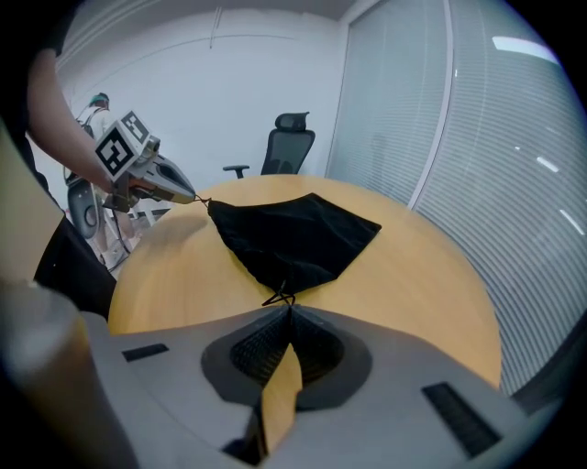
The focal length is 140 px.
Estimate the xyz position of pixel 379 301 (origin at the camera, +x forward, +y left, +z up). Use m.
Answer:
(0.176, -0.126, -0.096)

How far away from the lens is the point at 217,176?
1439 millimetres

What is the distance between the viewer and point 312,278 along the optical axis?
0.626 ft

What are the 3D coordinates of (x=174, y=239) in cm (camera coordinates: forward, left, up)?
(22.1, 23.3, -0.5)

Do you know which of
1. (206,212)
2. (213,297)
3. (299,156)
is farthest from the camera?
(299,156)

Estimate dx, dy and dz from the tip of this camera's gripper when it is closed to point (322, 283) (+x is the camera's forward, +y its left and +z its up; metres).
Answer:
(0.085, -0.048, -0.014)

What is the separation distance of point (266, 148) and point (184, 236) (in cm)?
144.9

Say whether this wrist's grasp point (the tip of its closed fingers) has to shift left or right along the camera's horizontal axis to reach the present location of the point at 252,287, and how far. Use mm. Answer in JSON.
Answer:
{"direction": "left", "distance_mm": 48}

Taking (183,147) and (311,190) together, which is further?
(183,147)

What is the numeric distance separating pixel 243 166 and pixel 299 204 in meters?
1.026

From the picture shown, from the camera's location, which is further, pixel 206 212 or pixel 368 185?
pixel 368 185

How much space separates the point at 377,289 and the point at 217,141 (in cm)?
176.7

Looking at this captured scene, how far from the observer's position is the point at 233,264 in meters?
0.201

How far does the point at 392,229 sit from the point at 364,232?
0.127 metres

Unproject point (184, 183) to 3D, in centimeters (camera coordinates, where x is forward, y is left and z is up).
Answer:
(21.5, 20.9, 10.3)

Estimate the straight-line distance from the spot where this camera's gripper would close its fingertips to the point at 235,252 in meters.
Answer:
0.143

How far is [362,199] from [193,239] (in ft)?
1.894

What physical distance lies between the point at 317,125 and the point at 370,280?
158.0 cm

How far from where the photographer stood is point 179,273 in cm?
16.9

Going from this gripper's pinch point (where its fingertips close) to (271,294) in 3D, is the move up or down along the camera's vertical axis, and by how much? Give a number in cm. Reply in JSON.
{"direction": "down", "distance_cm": 2.2}

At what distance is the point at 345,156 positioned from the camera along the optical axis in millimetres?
1103

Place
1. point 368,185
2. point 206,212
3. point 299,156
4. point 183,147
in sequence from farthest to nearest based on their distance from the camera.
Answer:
point 183,147 → point 299,156 → point 368,185 → point 206,212

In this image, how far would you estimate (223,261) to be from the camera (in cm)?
20.2

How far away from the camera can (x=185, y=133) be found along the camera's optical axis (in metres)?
1.048

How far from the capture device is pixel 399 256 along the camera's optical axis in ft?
0.852

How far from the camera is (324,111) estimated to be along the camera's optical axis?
1100 mm

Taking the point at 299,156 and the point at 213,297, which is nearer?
the point at 213,297
